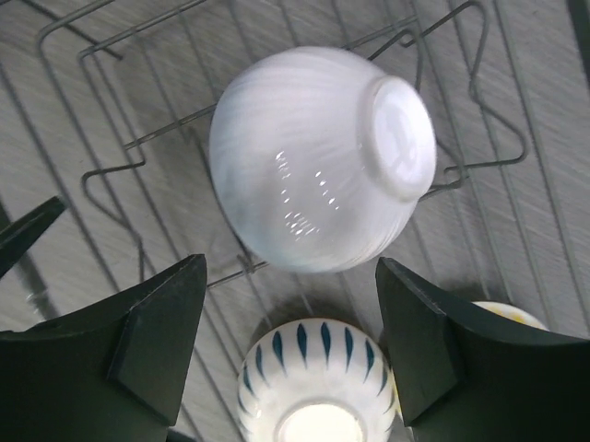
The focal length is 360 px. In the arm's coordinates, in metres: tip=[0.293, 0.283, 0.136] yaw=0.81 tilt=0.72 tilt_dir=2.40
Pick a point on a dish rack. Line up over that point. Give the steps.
Dish rack: pixel (402, 28)
Where the gripper would land: (290, 256)
Error right in the image ≈ 0.071 m
Error up in the image ≈ 0.133 m
Image right, in the arm's axes = (cos(yaw), sin(yaw)) = (cos(0.81), sin(0.81)) = (0.689, 0.724)
Image up, in the arm's axes = (-sin(yaw), cos(yaw)) = (-0.724, 0.689)
Move = error right × image right + error up × image up = 0.071 × (0.689, 0.724) + 0.133 × (-0.724, 0.689) = (-0.047, 0.143) m
New position = tip + move = (0.293, 0.283) + (-0.047, 0.143) = (0.246, 0.426) m
Distance to move = √((-0.047)² + 0.143²) = 0.151 m
Lined up before moving (within 0.02 m)? 0.151 ≥ 0.02, so no
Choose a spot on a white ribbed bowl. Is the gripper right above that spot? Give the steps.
White ribbed bowl: pixel (323, 151)
Where the gripper would land: (290, 256)
Error right in the image ≈ 0.013 m
Error up in the image ≈ 0.046 m
Image right, in the arm's axes = (cos(yaw), sin(yaw)) = (cos(0.81), sin(0.81)) = (0.689, 0.724)
Image up, in the arm's axes = (-sin(yaw), cos(yaw)) = (-0.724, 0.689)
Move = error right × image right + error up × image up = 0.013 × (0.689, 0.724) + 0.046 × (-0.724, 0.689) = (-0.024, 0.041) m
New position = tip + move = (0.293, 0.283) + (-0.024, 0.041) = (0.269, 0.324) m
Distance to move = √((-0.024)² + 0.041²) = 0.048 m
Lined up (within 0.02 m)? 0.048 ≥ 0.02, so no
